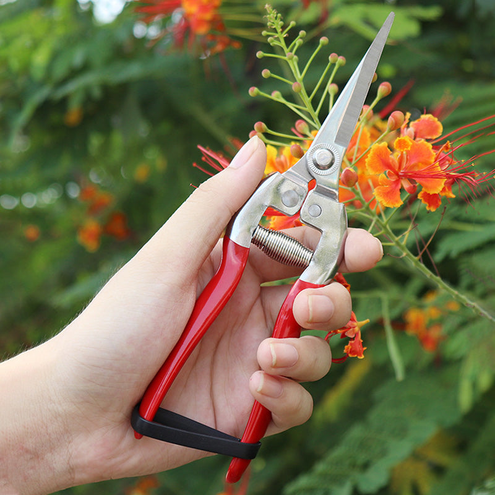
Operator: What's the depth to the pruning shears?
Robot: 32.5 cm
Operator: Can you tell how far the stainless steel blade located at (362, 85) is from the camera?
Robot: 31.0 cm
Operator: Say the depth of the metal coil spring.
Robot: 32.6 cm
Operator: distance from camera to the red plastic grip located at (259, 409)?
Robot: 33.1 cm
Operator: Checking: how far is point (434, 380) from my camera right now?
Robot: 47.7 cm
Operator: Find the distance between point (218, 236) and the camera.
Robot: 33.5 cm
Operator: What's the camera's distance to point (168, 311)?
Robot: 33.4 cm
